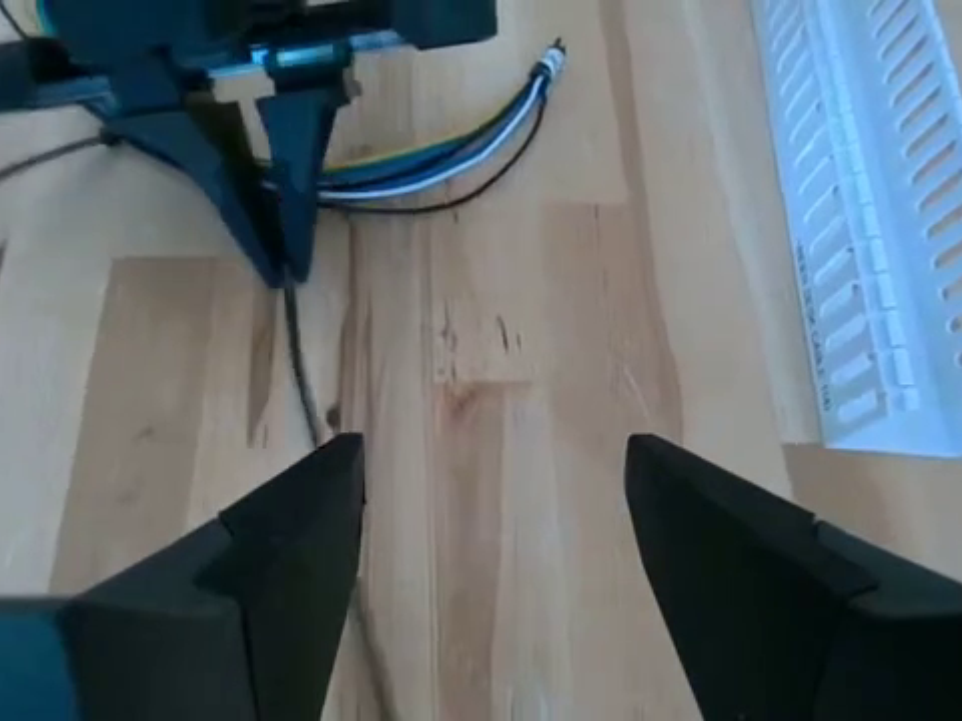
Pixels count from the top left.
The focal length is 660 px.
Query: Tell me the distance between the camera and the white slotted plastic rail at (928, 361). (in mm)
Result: Maybe 227 mm.
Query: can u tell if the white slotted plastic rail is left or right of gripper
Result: Hmm, right.
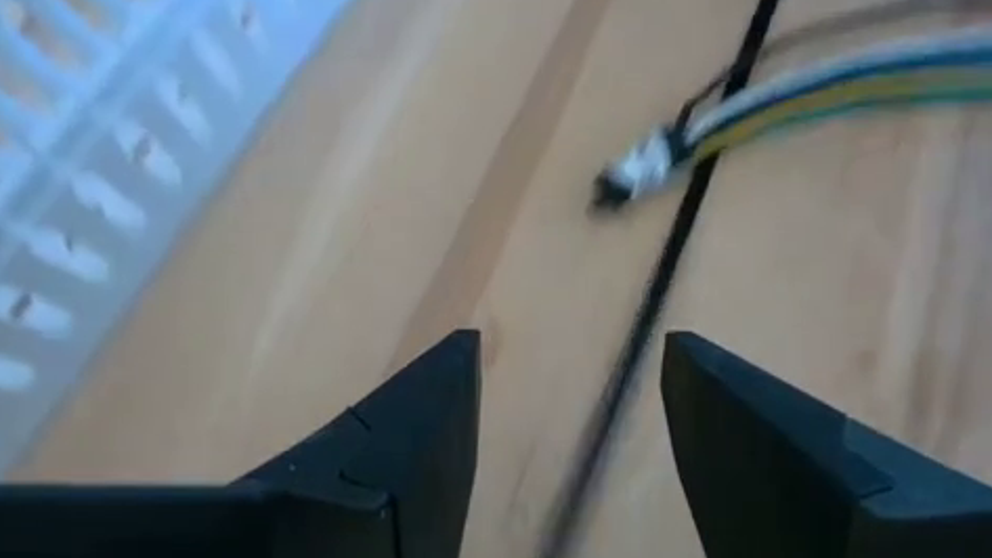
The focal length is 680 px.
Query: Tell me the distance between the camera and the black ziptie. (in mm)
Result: Maybe 152 mm.
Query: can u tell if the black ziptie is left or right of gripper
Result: Hmm, right.
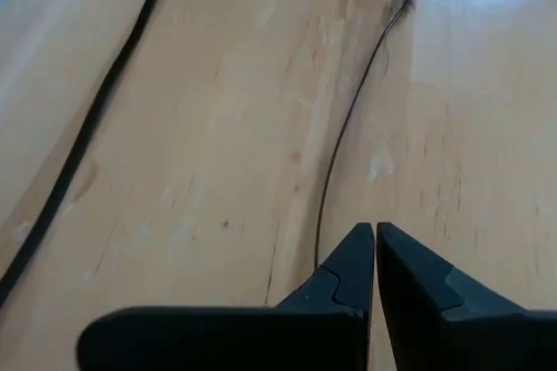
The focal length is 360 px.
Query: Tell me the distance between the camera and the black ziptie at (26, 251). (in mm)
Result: Maybe 133 mm.
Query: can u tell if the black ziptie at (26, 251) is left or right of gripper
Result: Hmm, left.
